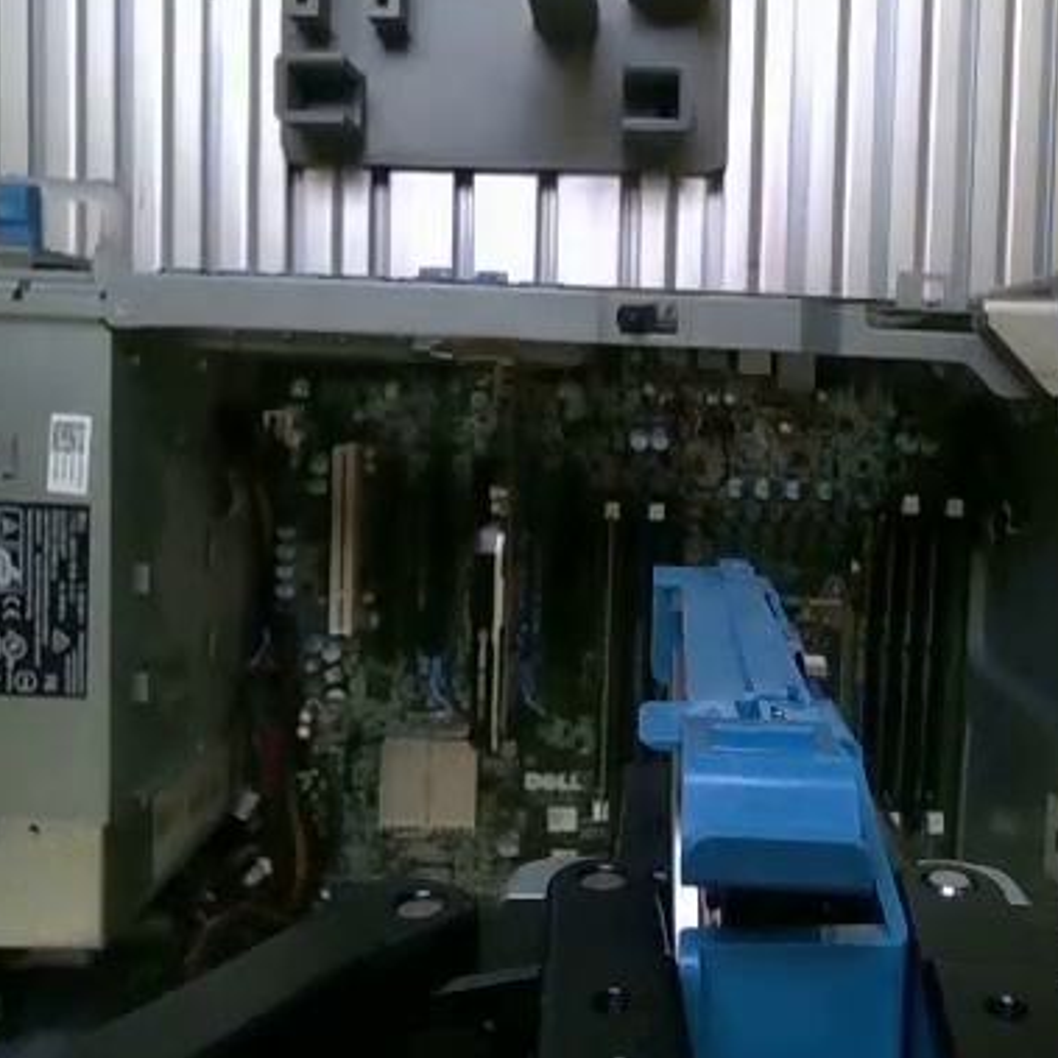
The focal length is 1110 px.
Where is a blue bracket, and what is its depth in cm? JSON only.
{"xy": [794, 1006], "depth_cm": 10.8}
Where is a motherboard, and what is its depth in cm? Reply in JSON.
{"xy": [718, 462], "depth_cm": 51.2}
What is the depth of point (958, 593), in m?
0.523
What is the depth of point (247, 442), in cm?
47.8
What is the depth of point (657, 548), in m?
0.509
